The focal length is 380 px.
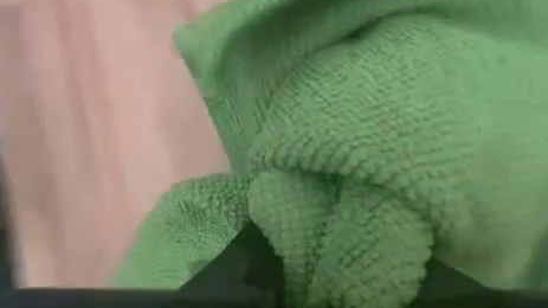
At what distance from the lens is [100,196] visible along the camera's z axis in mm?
195

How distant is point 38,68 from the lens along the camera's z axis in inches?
8.33

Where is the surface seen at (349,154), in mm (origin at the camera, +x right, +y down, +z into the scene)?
(15, 0, 76)

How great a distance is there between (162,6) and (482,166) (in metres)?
0.183

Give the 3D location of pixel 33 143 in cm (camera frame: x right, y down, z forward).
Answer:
(-13.2, -0.6, 20.5)

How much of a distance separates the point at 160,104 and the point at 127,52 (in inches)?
1.45

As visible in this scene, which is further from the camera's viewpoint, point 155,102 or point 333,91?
point 155,102

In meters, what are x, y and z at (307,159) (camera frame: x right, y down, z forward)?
(0.007, 0.001, 0.078)

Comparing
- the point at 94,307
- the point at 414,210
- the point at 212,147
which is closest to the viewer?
the point at 94,307

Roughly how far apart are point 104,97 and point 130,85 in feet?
0.052

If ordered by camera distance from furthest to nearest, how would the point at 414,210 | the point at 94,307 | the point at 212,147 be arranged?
the point at 212,147 → the point at 414,210 → the point at 94,307

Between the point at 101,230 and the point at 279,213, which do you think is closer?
the point at 279,213

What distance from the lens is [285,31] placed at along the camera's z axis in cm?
9.3

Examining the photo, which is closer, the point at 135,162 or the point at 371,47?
the point at 371,47

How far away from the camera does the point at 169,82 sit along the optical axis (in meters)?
0.199

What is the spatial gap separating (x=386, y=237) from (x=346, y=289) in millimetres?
12

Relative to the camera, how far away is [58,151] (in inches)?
7.97

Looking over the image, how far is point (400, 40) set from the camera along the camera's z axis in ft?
0.280

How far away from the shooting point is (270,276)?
0.201 ft

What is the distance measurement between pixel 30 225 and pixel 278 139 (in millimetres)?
179

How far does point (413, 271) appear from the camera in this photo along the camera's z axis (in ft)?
0.206

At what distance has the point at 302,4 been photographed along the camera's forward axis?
0.304 feet

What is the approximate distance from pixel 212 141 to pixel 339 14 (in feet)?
0.371
